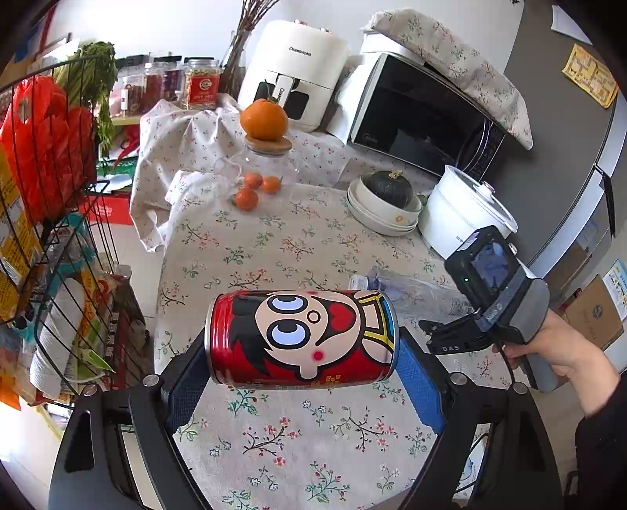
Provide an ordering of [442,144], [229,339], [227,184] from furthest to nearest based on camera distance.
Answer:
[442,144]
[227,184]
[229,339]

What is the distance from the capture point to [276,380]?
9.3 cm

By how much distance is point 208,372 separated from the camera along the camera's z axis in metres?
0.093

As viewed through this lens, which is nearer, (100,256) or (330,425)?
(330,425)

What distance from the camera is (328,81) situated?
1.602 feet

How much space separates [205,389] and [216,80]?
0.692 meters

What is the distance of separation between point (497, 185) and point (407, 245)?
0.583m

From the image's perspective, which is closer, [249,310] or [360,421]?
[249,310]

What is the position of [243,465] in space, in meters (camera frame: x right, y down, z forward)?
(-0.062, 0.196, 0.169)

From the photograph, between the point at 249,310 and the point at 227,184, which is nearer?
the point at 249,310

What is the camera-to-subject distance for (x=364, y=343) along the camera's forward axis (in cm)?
9.6

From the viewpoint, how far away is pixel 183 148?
0.507 m

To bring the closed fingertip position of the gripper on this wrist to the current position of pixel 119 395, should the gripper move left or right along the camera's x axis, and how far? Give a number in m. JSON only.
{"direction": "left", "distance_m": 0.069}

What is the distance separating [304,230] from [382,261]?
0.161 metres

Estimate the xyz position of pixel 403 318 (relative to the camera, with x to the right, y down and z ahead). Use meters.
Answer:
(0.152, 0.084, 0.349)

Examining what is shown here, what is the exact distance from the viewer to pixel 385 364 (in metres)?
0.096

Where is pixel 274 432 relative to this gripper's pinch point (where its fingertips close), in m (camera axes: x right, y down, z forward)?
(-0.033, 0.138, 0.073)

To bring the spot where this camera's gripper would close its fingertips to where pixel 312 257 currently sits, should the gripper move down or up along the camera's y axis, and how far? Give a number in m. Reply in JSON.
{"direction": "up", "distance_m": 0.046}

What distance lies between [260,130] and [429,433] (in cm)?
52.4

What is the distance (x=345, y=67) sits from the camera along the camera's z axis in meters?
0.497

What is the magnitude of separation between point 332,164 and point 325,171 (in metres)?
0.027

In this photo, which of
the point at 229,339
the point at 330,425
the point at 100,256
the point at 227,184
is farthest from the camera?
the point at 227,184

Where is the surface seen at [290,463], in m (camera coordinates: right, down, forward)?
(-0.016, 0.202, 0.182)

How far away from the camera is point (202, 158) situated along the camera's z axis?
529 mm

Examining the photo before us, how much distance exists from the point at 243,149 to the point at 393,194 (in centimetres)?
30.9

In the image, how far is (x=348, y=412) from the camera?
0.786 ft

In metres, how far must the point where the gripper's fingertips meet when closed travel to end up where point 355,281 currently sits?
0.215
